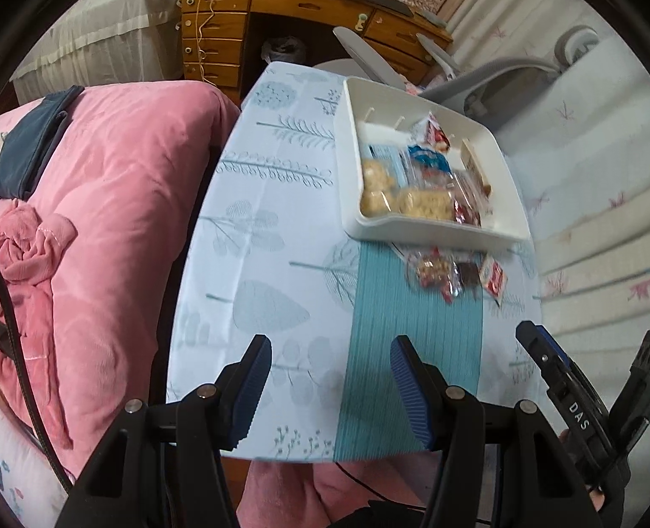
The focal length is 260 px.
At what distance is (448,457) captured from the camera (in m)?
0.048

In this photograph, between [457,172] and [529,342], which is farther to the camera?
[457,172]

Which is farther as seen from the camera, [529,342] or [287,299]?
[287,299]

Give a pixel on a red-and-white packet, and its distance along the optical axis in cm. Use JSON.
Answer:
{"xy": [493, 281], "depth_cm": 36.7}

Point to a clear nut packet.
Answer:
[431,270]

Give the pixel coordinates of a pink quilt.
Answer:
(100, 192)

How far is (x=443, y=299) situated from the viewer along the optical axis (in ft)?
1.136

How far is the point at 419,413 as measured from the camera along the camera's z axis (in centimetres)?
7.4

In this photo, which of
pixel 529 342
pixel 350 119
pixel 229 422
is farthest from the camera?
pixel 350 119

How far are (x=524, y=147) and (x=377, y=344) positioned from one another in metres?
0.646

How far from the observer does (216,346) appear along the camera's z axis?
254mm

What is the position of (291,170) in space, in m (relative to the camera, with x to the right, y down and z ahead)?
(-0.046, -0.128, 0.340)

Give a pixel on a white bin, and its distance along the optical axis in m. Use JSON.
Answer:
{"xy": [431, 232], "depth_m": 0.302}

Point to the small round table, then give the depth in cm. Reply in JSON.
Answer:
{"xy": [262, 259], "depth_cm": 29.5}

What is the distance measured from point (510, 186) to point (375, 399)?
412 millimetres

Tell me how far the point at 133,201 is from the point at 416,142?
52.6 centimetres

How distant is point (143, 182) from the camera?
40.8cm

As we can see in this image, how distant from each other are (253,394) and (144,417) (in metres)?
0.043

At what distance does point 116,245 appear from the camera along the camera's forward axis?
0.364 meters

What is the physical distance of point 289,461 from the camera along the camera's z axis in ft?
0.765

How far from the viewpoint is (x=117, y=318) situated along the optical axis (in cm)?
34.9

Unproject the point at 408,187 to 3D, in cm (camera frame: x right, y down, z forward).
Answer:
(10.7, -9.9, 31.5)
